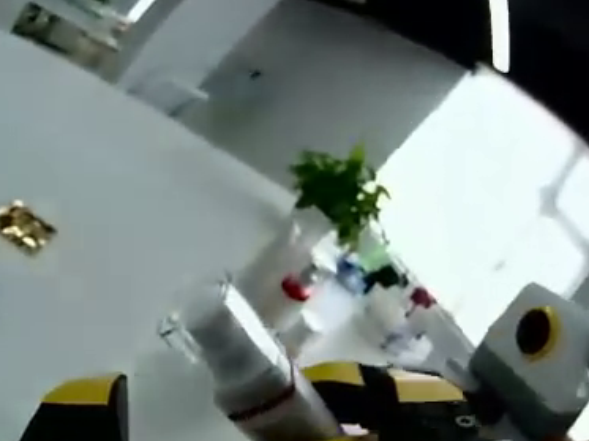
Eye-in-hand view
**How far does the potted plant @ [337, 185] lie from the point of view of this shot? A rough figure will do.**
About 110 centimetres from the camera.

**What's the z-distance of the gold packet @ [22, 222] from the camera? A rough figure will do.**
Estimated at 26 centimetres.

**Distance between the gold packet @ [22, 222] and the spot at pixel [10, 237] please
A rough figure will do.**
I get 3 centimetres.

